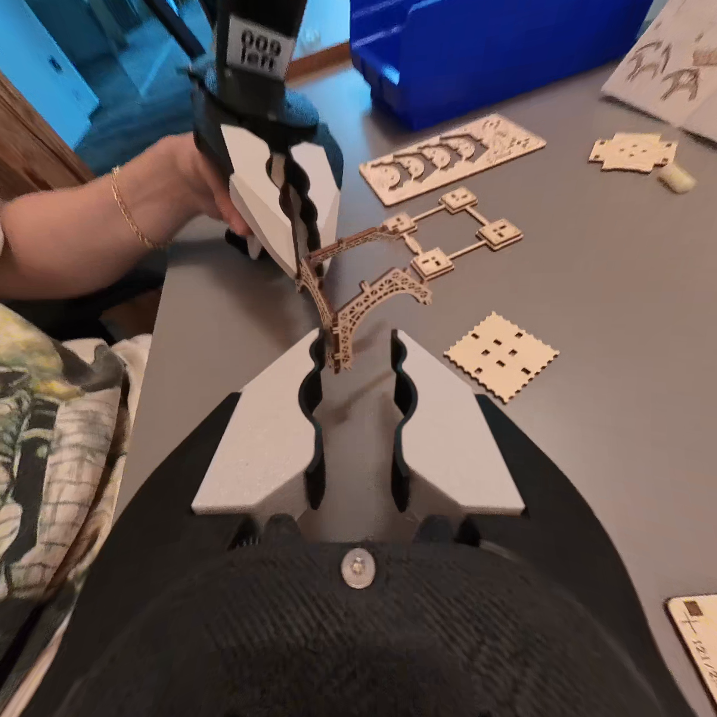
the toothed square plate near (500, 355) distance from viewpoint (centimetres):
18.2
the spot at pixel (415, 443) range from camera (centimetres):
7.6
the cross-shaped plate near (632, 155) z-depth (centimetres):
25.3
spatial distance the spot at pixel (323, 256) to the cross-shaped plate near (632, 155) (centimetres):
29.1
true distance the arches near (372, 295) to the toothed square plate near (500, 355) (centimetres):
9.5
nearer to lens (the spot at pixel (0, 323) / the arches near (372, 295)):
arches near (372, 295)
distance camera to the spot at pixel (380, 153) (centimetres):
34.8
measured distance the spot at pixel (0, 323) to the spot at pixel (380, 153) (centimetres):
37.8
